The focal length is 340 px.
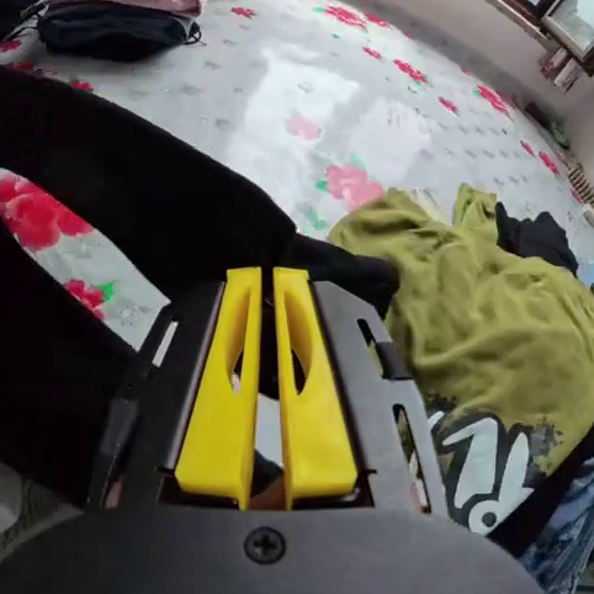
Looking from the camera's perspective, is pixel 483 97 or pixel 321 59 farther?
pixel 483 97

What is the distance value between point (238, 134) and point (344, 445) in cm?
66.3

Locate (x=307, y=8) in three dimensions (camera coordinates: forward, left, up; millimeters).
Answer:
(1074, -78, 1132)

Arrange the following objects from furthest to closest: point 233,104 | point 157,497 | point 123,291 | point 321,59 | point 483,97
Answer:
point 483,97 > point 321,59 > point 233,104 > point 123,291 > point 157,497

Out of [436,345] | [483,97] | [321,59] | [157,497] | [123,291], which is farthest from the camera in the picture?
[483,97]

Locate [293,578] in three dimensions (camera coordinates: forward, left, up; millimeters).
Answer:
(42, -1, -42)

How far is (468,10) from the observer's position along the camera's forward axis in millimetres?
1270

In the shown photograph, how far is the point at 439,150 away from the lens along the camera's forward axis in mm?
887

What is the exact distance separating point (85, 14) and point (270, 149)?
51.6cm

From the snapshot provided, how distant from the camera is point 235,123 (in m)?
0.631

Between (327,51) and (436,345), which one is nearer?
(436,345)

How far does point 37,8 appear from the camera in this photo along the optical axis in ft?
1.815

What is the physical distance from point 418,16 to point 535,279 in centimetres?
161.6

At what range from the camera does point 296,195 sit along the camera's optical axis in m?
0.605

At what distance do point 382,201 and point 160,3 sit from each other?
0.633 meters

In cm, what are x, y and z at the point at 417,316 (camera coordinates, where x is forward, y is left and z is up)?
(54.6, -19.6, -3.2)

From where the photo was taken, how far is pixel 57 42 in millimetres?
496

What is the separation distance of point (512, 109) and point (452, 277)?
150.5cm

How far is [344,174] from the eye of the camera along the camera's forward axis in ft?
2.229

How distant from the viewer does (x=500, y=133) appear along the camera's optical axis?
3.851ft

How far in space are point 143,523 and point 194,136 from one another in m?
0.650

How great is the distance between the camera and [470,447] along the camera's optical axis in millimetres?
406

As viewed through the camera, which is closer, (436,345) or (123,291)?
(123,291)
